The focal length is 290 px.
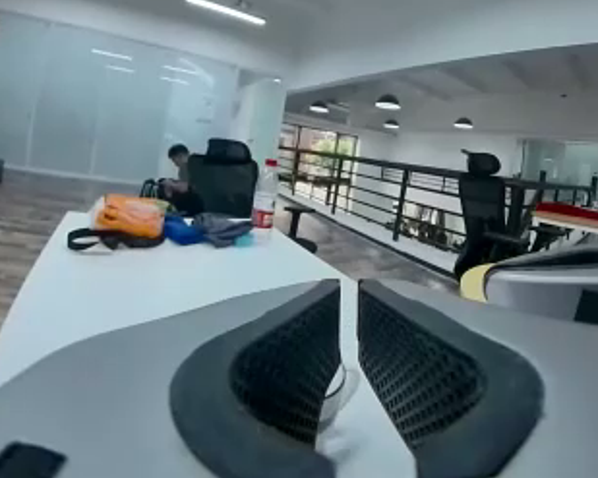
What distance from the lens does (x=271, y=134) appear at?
5361mm

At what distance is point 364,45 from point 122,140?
397.6 centimetres

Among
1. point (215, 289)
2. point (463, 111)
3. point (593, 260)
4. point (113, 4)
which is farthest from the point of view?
point (463, 111)

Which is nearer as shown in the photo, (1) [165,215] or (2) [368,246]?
(1) [165,215]

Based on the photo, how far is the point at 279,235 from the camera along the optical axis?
0.923 metres

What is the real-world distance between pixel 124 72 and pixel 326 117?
3562 mm

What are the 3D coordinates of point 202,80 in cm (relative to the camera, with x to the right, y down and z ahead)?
(-177.6, -259.5, 448.7)

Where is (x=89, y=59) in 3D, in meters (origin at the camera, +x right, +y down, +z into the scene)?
(-3.379, -2.430, 3.556)

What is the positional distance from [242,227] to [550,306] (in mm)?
724

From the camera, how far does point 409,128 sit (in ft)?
16.068

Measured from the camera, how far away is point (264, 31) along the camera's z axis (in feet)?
15.011

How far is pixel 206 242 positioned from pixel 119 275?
25.2 cm

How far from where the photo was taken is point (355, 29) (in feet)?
10.810

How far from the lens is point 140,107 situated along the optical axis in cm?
418.2

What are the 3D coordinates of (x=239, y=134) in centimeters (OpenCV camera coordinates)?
(-118.6, -190.7, 530.6)

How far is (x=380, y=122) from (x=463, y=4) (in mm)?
3001

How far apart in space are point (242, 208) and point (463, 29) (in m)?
2.597

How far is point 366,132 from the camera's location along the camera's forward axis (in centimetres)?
501.9

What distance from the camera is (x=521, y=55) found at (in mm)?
1665

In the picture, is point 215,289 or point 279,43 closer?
point 215,289

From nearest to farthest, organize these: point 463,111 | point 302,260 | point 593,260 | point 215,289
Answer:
point 593,260 < point 215,289 < point 302,260 < point 463,111

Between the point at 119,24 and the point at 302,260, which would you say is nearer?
the point at 302,260

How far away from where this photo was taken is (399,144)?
5104mm
